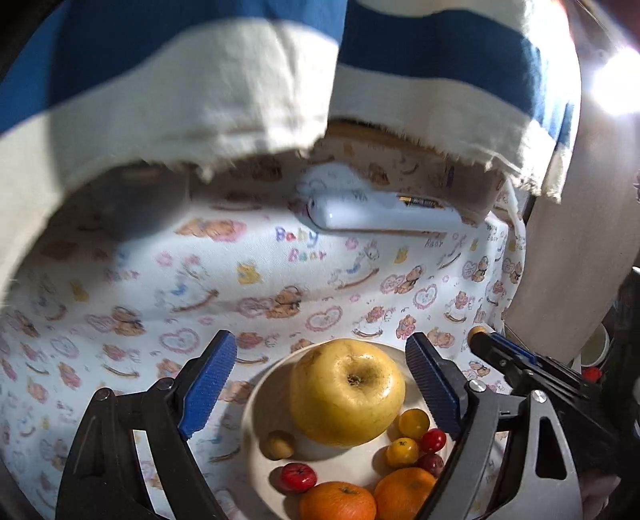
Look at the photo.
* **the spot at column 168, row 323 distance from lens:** 16 cm
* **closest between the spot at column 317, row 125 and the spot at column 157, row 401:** the spot at column 157, row 401
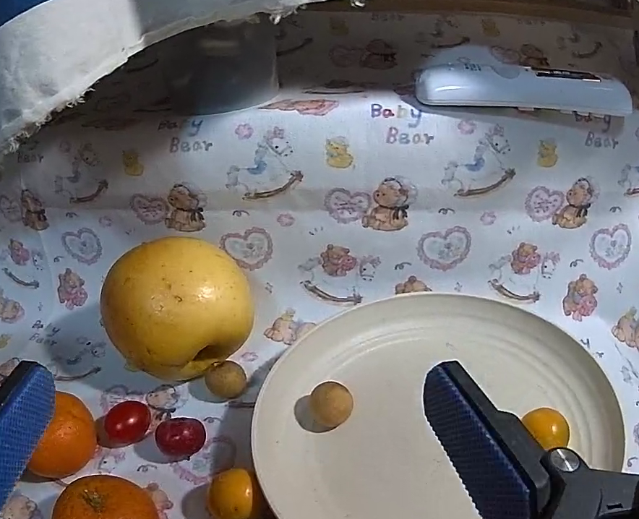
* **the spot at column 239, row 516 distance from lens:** 17 cm
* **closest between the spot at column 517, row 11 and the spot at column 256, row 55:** the spot at column 256, row 55
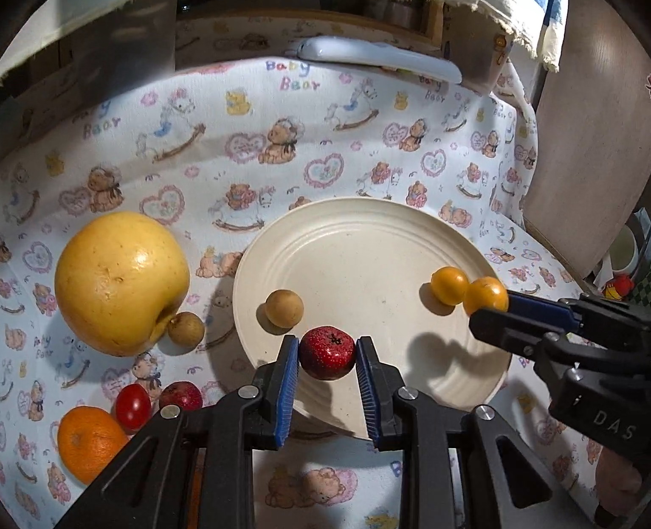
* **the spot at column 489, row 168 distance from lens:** 27 cm
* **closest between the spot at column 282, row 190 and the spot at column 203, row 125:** the spot at column 203, row 125
